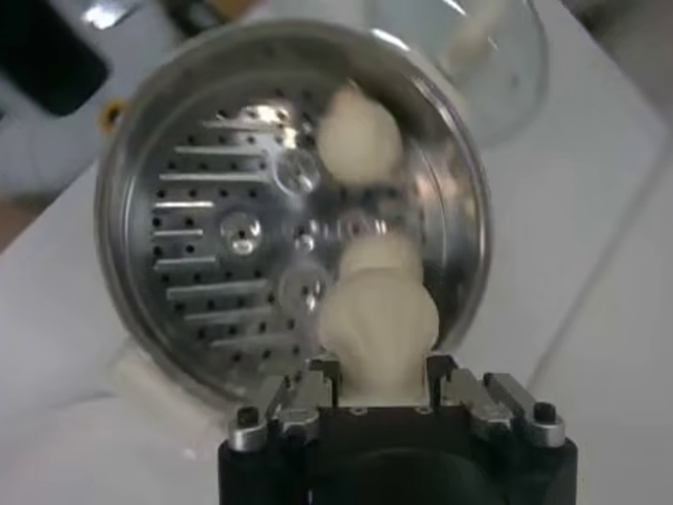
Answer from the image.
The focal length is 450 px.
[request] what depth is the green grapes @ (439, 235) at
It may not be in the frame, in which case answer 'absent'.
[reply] absent
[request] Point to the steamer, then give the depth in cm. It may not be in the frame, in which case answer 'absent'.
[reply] (178, 233), 37.8 cm
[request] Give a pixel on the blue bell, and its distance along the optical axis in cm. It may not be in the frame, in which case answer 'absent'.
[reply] absent
